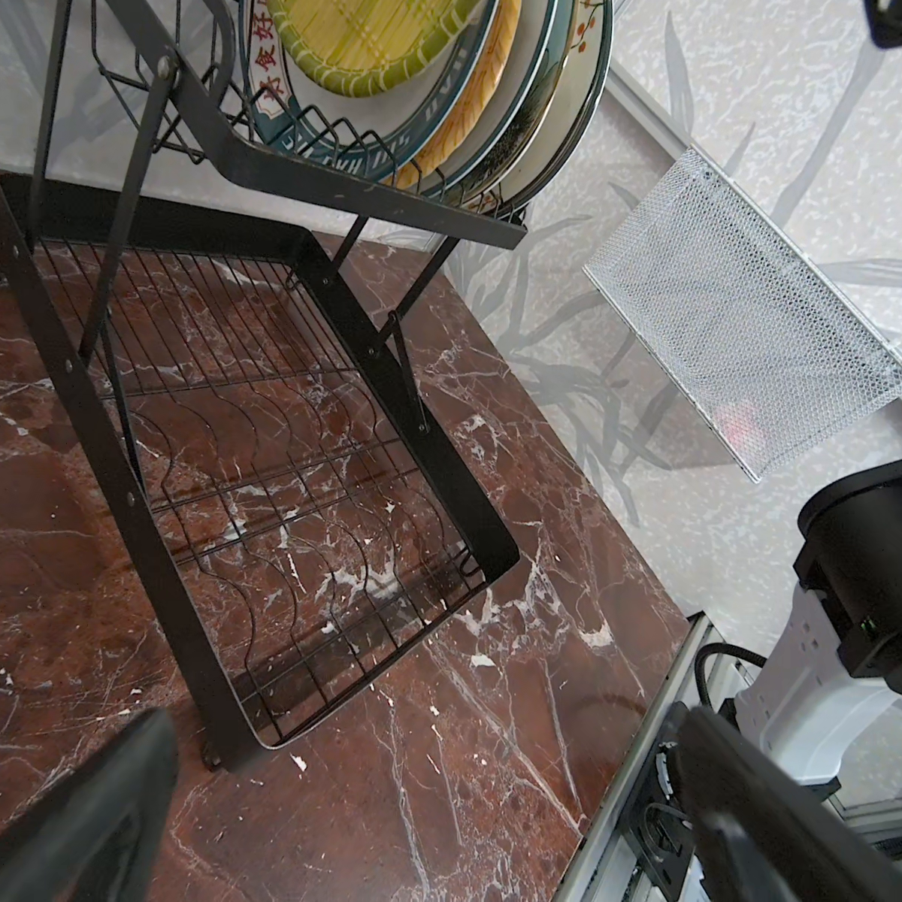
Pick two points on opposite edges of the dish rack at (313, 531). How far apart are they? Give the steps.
True size: about 33.5 cm
Edge pixels: (70, 417), (521, 226)
Size in the image = sqrt((521 - 70)^2 + (417 - 226)^2) = 490 px
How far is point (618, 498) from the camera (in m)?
0.826
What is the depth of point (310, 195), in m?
0.241
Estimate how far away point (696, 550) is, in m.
0.764
